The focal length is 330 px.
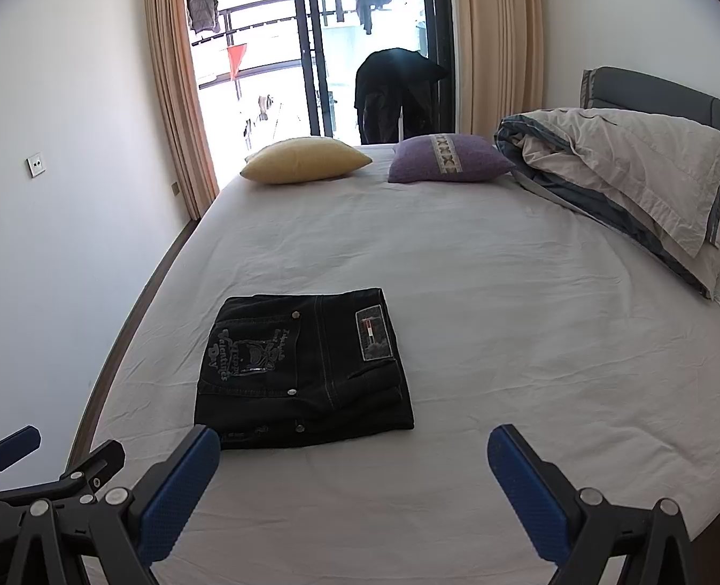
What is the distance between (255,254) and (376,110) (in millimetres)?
1683

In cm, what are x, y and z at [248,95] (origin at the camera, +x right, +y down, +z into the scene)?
(-120.3, -224.1, 305.1)

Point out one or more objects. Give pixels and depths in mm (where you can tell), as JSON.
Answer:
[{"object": "purple pillow", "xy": [451, 158], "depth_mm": 959}, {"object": "bundled duvet", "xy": [635, 181]}, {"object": "yellow pillow", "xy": [307, 160], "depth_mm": 979}]

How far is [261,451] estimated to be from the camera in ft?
1.030

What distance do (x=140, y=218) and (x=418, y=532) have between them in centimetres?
193.9

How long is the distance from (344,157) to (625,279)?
874mm

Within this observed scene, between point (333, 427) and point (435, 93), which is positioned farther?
point (435, 93)

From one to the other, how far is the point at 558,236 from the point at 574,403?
49.2cm

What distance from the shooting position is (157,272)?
5.537 ft

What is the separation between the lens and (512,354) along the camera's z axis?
0.412 m

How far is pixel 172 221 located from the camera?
1.919 metres

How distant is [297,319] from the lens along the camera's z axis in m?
0.431

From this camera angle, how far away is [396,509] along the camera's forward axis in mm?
262

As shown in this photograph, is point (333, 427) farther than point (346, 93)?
No

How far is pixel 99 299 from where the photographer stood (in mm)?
1128

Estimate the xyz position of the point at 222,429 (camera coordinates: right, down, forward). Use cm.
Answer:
(-14.4, 13.9, 29.8)

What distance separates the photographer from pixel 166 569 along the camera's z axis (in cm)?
19.3

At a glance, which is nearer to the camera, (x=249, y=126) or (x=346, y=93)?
(x=346, y=93)
